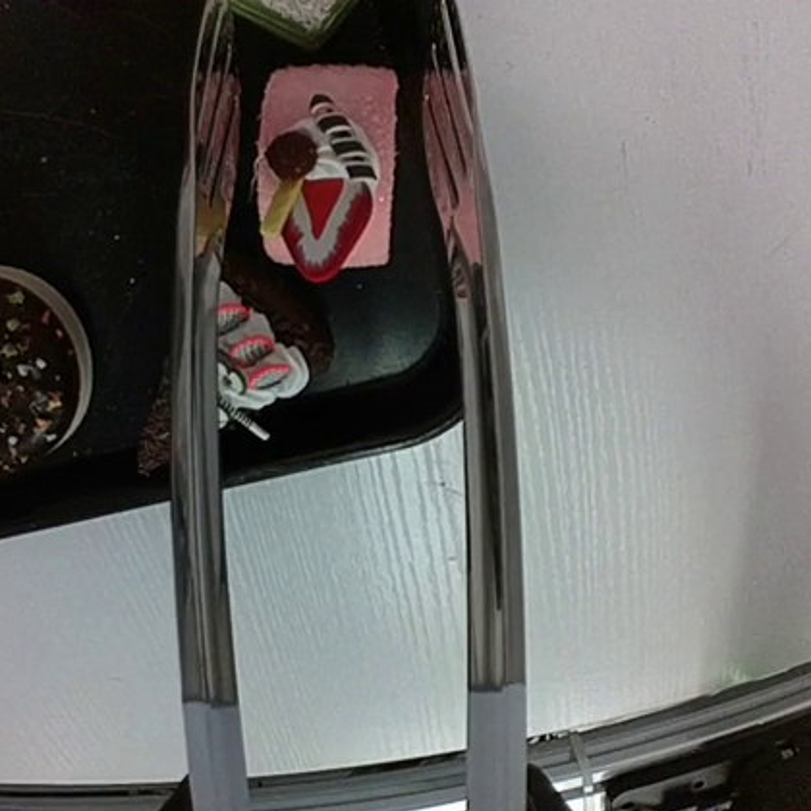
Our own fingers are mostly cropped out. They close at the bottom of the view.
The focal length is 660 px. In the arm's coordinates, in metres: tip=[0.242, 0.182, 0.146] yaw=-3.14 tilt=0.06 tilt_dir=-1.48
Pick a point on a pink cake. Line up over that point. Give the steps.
Pink cake: at (363, 91)
Spot straight below the gripper: (364, 442)
Error right in the picture ≈ 0.001 m
Error up in the picture ≈ 0.113 m
Picture right, in the arm's axes = (cos(yaw), sin(yaw)) = (cos(-3.14), sin(-3.14)) = (-1.000, -0.002)
Picture up, in the arm's axes = (-sin(yaw), cos(yaw)) = (0.002, -1.000)
Move = error right × picture right + error up × picture up = 0.001 × (-1.000, -0.002) + 0.113 × (0.002, -1.000) = (-0.001, -0.113) m
New position = tip + move = (0.242, 0.182) + (-0.001, -0.113) = (0.241, 0.069) m
Length of the move = √((-0.001)² + (-0.113)²) = 0.113 m
Lined up already (within 0.02 m)? 0.113 ≥ 0.02, so no
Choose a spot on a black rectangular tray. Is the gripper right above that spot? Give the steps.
Black rectangular tray: at (10, 134)
Spot straight below the gripper: (364, 442)
Error right in the picture ≈ -0.119 m
Error up in the picture ≈ 0.117 m
Picture right, in the arm's axes = (cos(yaw), sin(yaw)) = (cos(-3.14), sin(-3.14)) = (-1.000, -0.002)
Picture up, in the arm's axes = (-sin(yaw), cos(yaw)) = (0.002, -1.000)
Move = error right × picture right + error up × picture up = -0.119 × (-1.000, -0.002) + 0.117 × (0.002, -1.000) = (0.119, -0.117) m
New position = tip + move = (0.242, 0.182) + (0.119, -0.117) = (0.361, 0.065) m
Length of the move = √(0.119² + (-0.117)²) = 0.167 m
Lined up (within 0.02 m)? 0.167 ≥ 0.02, so no
